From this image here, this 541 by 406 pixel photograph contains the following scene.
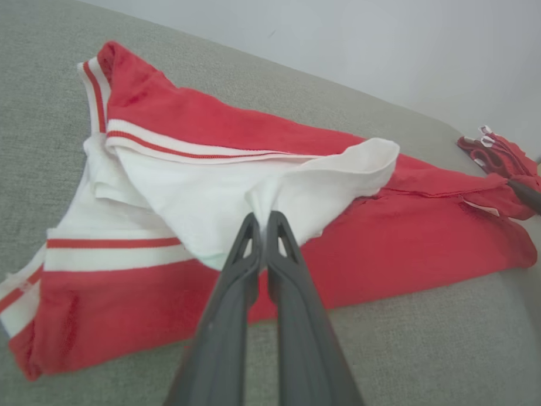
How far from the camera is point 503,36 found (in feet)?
2.423

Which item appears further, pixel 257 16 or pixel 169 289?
pixel 257 16

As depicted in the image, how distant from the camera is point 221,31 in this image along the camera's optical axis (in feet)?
1.866

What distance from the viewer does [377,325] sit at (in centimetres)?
18.2

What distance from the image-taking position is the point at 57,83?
0.189 metres

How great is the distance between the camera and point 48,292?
10.5 centimetres

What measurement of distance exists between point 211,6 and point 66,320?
1.960 ft

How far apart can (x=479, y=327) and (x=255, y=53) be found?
0.607 metres

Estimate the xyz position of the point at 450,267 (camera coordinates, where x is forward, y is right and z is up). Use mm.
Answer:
(249, 159, -57)

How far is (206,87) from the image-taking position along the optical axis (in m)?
0.274

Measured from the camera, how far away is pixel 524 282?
0.302 metres

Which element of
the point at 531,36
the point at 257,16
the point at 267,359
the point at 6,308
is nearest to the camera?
the point at 6,308

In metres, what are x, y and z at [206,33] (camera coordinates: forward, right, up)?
(0.560, -0.124, 0.333)

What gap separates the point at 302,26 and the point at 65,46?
508 mm

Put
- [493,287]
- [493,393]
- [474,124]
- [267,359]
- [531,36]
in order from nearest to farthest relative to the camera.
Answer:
[267,359] < [493,393] < [493,287] < [531,36] < [474,124]

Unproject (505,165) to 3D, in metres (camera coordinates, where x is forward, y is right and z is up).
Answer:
(0.447, 0.370, 0.058)

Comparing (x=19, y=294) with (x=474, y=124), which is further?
(x=474, y=124)

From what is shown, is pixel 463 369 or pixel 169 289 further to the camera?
pixel 463 369

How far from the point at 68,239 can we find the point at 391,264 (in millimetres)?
208

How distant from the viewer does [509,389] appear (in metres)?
0.201

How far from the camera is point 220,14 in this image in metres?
0.546

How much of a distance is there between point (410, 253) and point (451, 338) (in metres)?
0.068

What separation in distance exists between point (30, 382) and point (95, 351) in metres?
0.024
